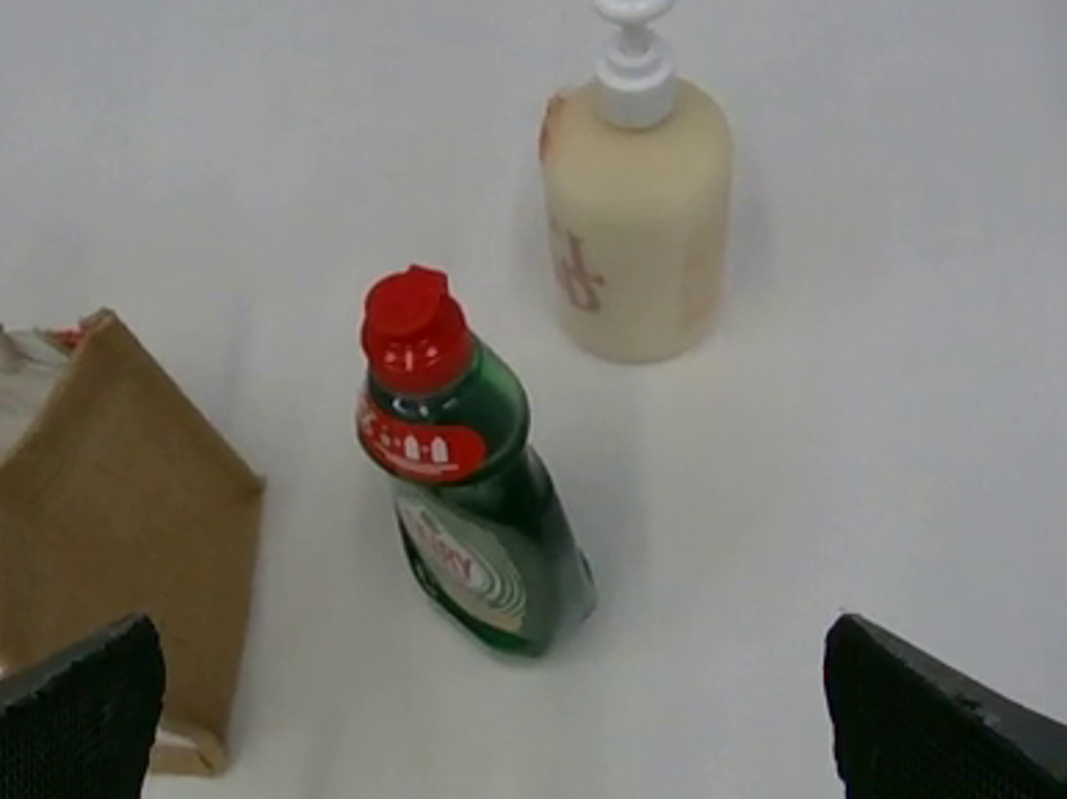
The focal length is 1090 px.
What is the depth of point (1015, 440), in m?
0.474
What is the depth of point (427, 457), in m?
0.322
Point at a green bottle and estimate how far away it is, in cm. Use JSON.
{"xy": [474, 515], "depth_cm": 34.7}
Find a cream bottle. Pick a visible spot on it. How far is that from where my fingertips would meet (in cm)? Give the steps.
Where the fingertips would meet: at (487, 626), depth ≈ 14.9 cm
Cream bottle: at (631, 219), depth ≈ 41.8 cm
Ahead = object depth - fingertip depth = 41.8 - 14.9 = 26.9 cm
Right of the fingertips ≈ 4.9 cm
Down from the fingertips ≈ -12.0 cm
Distance = √(ahead² + right² + down²) = √(26.9² + 4.9² + (-12.0)²) = 29.9 cm
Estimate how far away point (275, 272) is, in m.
0.562
